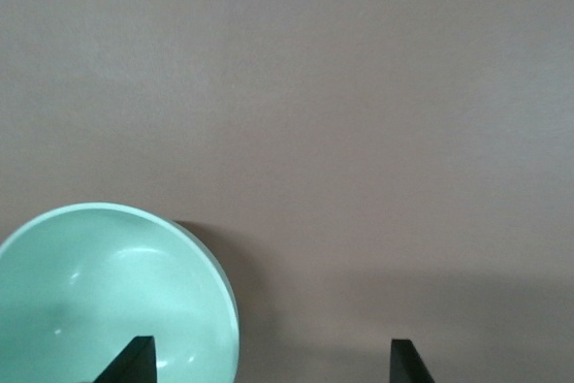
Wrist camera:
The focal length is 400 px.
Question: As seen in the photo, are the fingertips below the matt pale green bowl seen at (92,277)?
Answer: yes

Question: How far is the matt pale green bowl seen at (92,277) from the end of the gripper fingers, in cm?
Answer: about 13.6 cm

